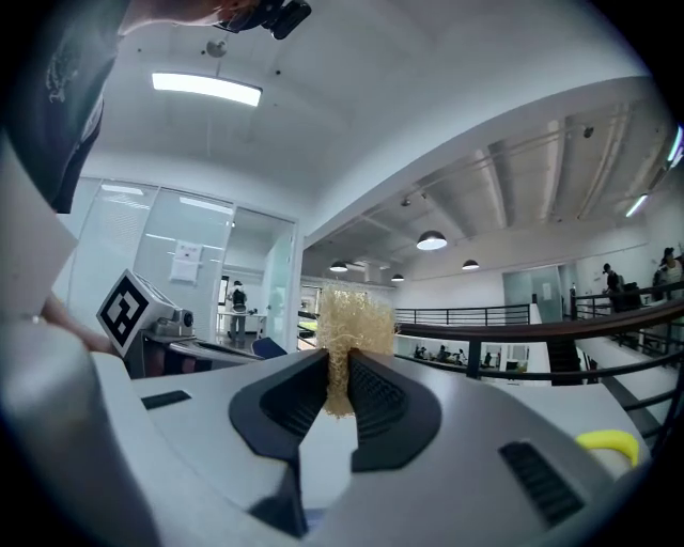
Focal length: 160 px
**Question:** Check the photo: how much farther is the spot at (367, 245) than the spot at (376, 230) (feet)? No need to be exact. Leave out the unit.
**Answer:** 3

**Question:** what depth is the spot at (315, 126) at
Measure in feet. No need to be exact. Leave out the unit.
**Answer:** 7

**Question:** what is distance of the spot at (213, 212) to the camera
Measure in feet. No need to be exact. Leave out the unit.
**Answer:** 6

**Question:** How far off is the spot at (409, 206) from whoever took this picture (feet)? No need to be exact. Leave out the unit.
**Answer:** 13

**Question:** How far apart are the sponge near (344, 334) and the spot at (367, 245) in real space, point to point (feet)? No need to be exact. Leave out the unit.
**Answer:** 20

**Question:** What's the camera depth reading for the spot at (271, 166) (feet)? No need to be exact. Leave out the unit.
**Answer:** 8

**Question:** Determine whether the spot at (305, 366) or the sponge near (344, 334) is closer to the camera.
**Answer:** spot at (305, 366)

